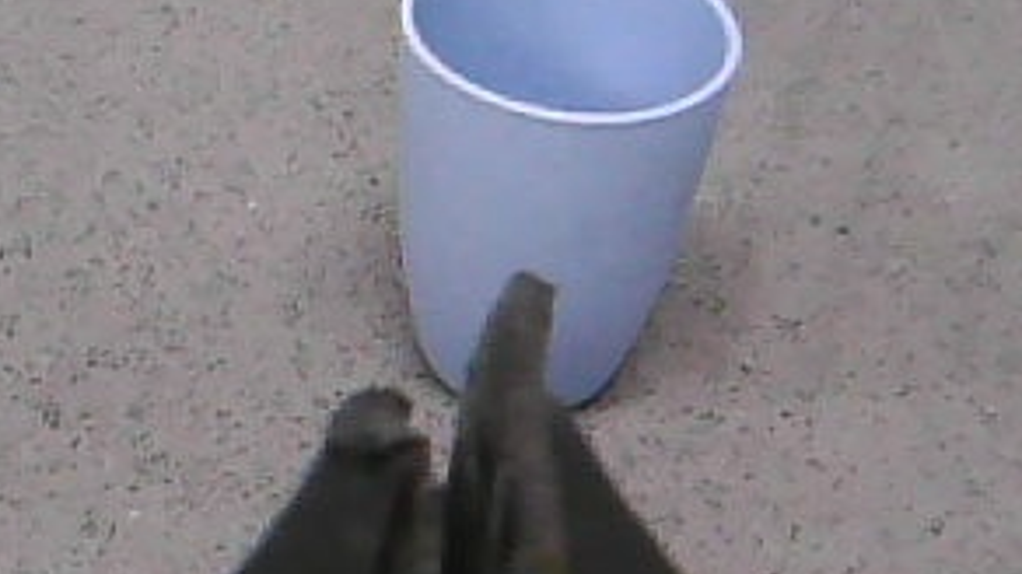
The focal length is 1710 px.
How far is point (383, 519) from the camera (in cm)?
10.0
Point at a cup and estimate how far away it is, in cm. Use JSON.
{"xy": [565, 61], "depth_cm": 43.8}
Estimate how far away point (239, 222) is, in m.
0.484
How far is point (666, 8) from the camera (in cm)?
41.5
